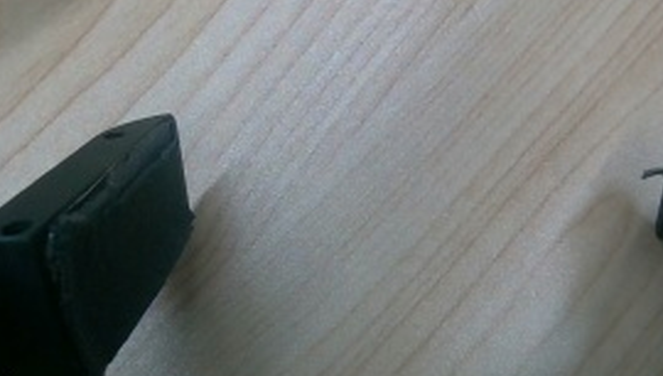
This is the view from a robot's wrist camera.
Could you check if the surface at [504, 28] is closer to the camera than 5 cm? no
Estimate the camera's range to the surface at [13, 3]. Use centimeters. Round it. around 12 cm
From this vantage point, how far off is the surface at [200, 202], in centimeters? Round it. around 10 cm
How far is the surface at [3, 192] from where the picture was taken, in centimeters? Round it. around 11 cm
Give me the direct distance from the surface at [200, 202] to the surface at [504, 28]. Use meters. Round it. around 0.07 m
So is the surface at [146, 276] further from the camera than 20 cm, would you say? no
